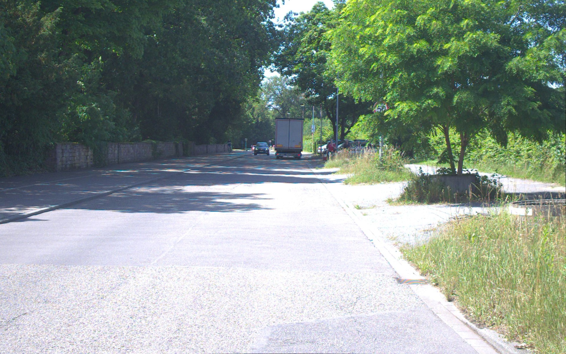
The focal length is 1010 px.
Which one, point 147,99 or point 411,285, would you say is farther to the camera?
point 147,99

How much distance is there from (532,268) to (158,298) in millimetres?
3582

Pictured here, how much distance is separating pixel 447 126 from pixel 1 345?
1783 cm

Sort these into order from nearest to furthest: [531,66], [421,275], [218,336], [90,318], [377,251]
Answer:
[218,336] → [90,318] → [421,275] → [377,251] → [531,66]

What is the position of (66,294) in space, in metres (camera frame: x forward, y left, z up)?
(9.75, 2.07, -1.16)

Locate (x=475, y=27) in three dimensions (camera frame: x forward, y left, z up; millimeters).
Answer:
(22152, -4274, 3178)

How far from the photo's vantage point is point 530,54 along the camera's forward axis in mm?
22835

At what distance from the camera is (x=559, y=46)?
22140 mm

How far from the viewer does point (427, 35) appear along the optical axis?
23095 mm

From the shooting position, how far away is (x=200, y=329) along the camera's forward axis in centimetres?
805

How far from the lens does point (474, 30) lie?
22221 mm

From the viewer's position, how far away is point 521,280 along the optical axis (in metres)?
7.63

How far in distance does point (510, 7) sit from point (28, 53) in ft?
45.4

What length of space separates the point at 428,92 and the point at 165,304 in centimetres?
1505

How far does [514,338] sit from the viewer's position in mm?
7535

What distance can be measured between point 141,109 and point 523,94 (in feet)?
162

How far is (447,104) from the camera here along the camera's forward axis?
22206 millimetres

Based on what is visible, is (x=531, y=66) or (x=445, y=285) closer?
(x=445, y=285)

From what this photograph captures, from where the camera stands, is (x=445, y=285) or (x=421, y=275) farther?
(x=421, y=275)

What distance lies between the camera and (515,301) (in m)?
7.95

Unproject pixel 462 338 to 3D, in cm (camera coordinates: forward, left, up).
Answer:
(796, -143, -129)

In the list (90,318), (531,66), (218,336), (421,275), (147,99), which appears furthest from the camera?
(147,99)

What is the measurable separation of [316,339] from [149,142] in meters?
59.0
